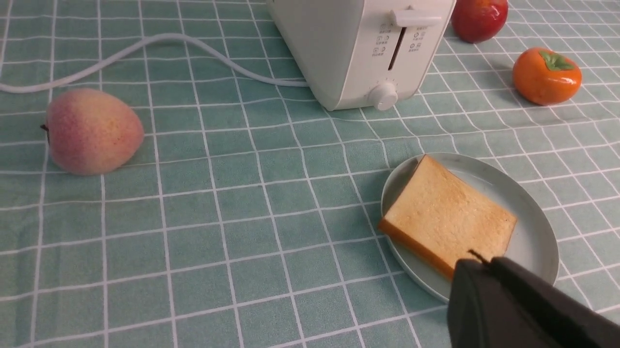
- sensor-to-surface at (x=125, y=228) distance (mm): 367
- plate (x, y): (x=533, y=232)
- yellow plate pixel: Not in frame.
